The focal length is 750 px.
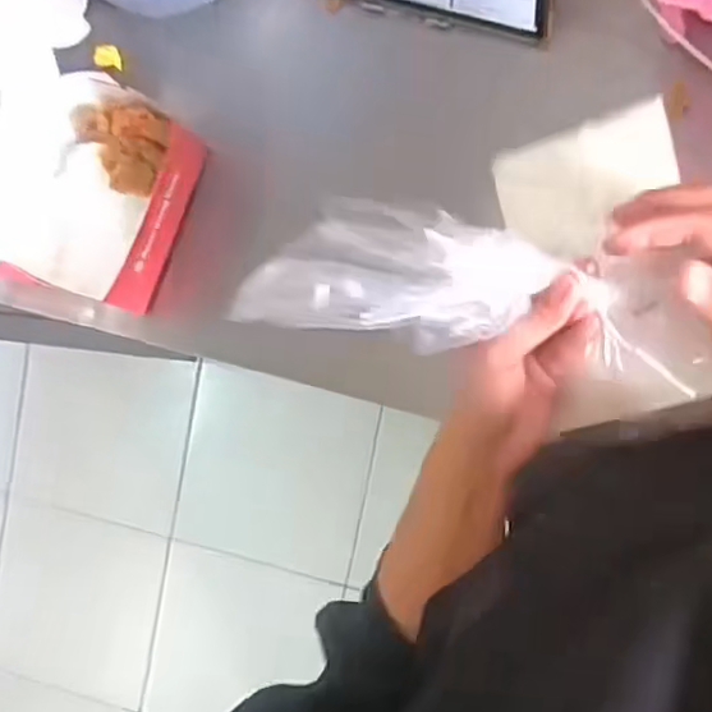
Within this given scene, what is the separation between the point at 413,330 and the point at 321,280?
5.0 cm

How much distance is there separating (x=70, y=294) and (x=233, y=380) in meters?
0.927

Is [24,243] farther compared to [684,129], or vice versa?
[24,243]

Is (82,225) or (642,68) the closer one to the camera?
(642,68)

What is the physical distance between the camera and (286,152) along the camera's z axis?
842mm

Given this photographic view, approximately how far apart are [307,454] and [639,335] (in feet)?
4.847

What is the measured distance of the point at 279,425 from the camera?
5.985 feet

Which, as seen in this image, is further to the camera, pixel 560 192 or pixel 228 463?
pixel 228 463

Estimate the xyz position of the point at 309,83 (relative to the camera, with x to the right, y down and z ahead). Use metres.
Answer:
(-0.032, -0.267, 0.841)

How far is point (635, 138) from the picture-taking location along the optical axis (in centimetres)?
44.0

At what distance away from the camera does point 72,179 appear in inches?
33.20

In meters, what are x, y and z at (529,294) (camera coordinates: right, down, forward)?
(0.092, -0.031, 0.387)

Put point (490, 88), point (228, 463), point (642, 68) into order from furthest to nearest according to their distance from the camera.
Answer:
point (228, 463) > point (490, 88) > point (642, 68)

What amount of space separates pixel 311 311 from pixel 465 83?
0.439 metres

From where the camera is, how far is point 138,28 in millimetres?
859

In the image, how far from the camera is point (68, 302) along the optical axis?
849 millimetres

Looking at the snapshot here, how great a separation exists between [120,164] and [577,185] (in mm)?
449

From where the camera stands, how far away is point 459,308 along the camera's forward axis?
0.388m

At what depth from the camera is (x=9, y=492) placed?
6.179ft

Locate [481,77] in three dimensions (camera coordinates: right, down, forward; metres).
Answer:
(0.123, -0.249, 0.724)

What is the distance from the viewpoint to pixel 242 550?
5.903 ft

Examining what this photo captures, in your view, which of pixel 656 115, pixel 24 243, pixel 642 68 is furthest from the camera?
pixel 24 243

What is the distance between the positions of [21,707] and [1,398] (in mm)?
721
